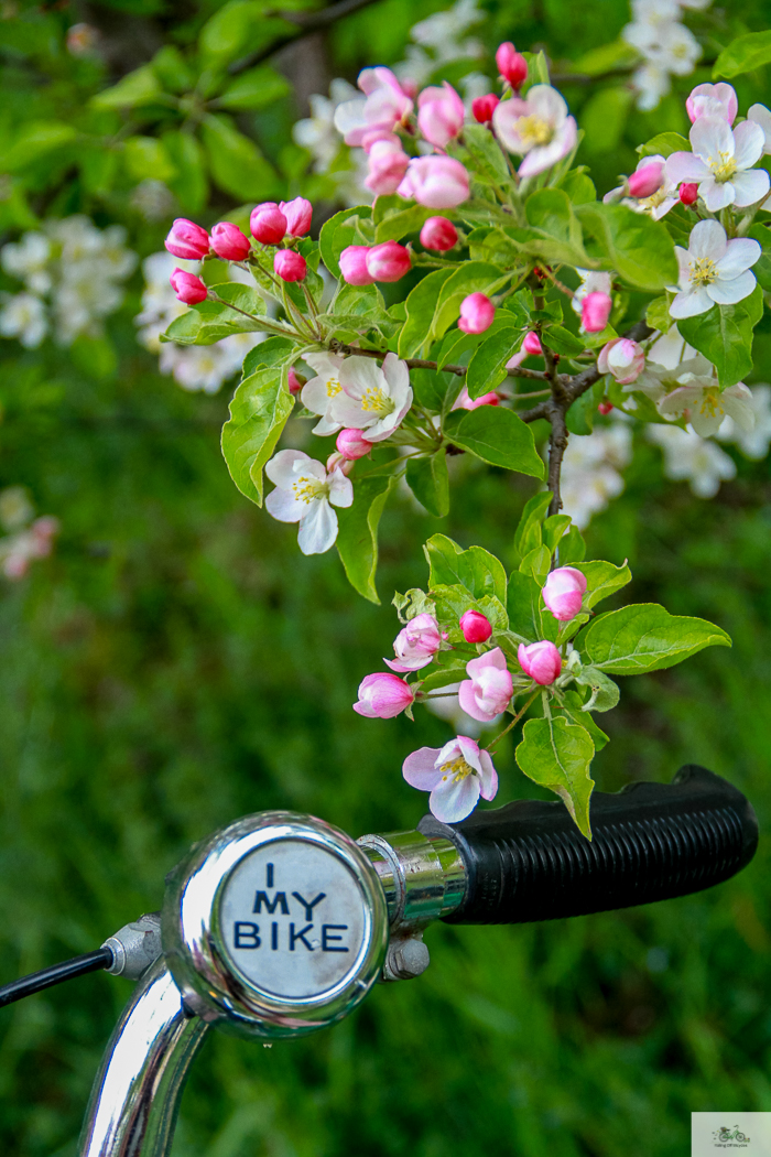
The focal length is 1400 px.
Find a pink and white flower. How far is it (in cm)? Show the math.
Pixel: (307, 498)
Opposite edges: (284, 450), (330, 547)
Apparent size = sqrt((330 - 284)**2 + (547 - 450)**2) = 107 px
Real size ~ 3.4 cm
Depth = focal length * real size / apparent size = 1400 * 3.4 / 107 = 44.5 cm
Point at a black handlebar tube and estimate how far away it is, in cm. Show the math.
Pixel: (615, 856)
Opposite edges: (467, 875), (756, 822)
Apparent size = sqrt((756 - 467)**2 + (875 - 822)**2) = 294 px
Real size ~ 9.5 cm
Depth = focal length * real size / apparent size = 1400 * 9.5 / 294 = 45.2 cm
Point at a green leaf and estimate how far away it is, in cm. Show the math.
Pixel: (647, 639)
Opposite edges: (577, 645), (726, 634)
Apparent size = sqrt((726 - 577)**2 + (645 - 634)**2) = 149 px
Real size ~ 4.4 cm
Depth = focal length * real size / apparent size = 1400 * 4.4 / 149 = 41.3 cm
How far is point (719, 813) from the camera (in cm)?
47.7
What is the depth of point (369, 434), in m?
0.425
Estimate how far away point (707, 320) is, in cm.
41.7
